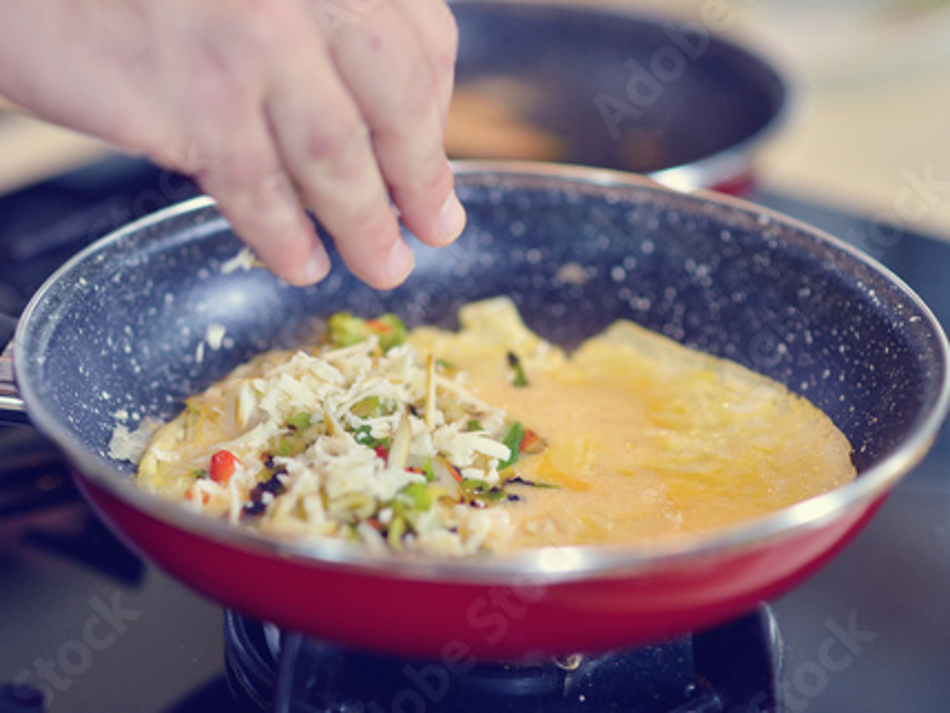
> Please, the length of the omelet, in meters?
0.180 m.
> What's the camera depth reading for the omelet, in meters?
0.431 m.
